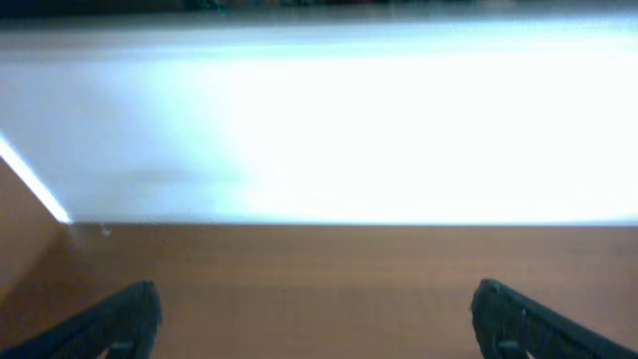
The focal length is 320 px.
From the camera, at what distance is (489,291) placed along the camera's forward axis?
0.087m

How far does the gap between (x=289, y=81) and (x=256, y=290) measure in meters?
0.351

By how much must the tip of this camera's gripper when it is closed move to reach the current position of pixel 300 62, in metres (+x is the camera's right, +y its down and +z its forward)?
(-0.026, -0.203, 0.370)

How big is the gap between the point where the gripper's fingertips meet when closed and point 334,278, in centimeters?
48.9

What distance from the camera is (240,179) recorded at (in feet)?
2.077

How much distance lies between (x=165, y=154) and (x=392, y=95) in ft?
1.374

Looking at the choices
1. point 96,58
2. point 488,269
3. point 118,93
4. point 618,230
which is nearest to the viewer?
point 96,58

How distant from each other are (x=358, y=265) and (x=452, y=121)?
295mm

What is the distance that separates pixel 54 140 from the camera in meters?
0.590

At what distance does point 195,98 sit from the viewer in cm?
51.7

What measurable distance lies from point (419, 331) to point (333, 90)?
39.3cm

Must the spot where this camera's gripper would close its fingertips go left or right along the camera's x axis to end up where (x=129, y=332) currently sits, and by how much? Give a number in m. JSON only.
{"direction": "left", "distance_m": 0.047}

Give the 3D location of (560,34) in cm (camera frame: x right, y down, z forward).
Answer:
(32.0, -19.3, 42.4)

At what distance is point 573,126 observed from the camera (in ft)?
1.714

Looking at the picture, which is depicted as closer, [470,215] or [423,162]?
[423,162]

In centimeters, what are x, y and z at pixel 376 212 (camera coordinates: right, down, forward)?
(11.5, 6.6, 65.6)

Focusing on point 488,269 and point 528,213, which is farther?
point 528,213

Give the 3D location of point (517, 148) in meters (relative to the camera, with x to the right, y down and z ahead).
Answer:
(0.343, -0.056, 0.556)

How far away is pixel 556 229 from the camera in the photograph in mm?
616

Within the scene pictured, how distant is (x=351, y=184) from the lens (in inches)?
24.82

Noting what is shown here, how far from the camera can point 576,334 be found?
62 millimetres

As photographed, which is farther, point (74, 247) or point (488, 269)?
point (74, 247)

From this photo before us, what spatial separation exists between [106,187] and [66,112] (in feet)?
0.593

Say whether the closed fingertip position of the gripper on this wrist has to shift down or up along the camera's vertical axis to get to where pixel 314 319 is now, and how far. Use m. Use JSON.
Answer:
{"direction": "down", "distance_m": 0.188}

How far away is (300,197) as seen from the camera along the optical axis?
2.152ft

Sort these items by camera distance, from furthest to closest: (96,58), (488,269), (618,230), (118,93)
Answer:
(618,230)
(488,269)
(118,93)
(96,58)

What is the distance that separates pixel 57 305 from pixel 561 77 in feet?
2.907
